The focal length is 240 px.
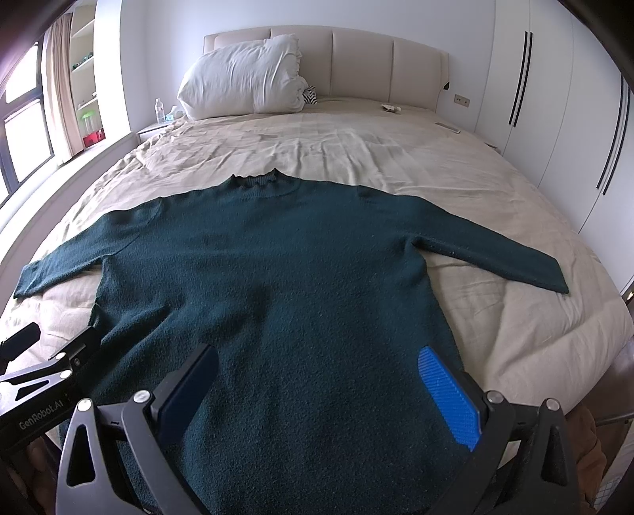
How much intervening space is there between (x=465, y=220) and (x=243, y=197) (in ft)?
1.340

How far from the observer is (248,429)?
16.9 centimetres

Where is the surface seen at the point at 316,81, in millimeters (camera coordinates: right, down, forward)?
(-11, -1414, 1375)

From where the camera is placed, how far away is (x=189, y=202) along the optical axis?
1.306 feet

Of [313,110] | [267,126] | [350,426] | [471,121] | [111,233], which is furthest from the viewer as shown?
[471,121]

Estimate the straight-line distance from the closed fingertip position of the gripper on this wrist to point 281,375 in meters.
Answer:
0.100

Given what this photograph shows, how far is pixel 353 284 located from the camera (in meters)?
0.280

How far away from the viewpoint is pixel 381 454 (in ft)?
0.513

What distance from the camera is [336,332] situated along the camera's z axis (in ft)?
0.780

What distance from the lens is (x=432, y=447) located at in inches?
6.11

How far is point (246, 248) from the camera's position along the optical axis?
0.317 m

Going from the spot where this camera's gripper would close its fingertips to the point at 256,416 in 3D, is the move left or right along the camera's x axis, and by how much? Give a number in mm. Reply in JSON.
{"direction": "left", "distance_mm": 53}

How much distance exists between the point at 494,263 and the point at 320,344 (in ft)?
0.991

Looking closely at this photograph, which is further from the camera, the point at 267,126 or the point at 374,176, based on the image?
the point at 267,126

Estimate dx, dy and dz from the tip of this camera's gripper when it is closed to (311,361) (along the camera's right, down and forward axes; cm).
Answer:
(-0.7, 4.4, 8.6)

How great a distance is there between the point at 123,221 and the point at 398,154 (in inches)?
28.82

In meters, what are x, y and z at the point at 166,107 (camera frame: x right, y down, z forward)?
(-1.292, -1.425, 1.405)

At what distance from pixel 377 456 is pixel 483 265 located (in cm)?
30.7

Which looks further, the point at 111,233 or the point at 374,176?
the point at 374,176

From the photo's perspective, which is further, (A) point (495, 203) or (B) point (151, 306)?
(A) point (495, 203)

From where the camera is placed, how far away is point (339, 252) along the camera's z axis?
314 millimetres

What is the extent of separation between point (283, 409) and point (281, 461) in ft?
0.158

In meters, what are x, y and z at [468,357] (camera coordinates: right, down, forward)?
(0.169, 0.093, 0.223)

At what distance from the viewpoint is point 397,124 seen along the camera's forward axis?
0.968 m

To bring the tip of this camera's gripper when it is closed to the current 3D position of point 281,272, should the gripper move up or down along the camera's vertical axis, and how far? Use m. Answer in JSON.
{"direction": "up", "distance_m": 0.038}

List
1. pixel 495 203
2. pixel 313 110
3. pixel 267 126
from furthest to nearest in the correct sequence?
pixel 313 110, pixel 267 126, pixel 495 203

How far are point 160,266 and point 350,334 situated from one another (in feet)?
0.877
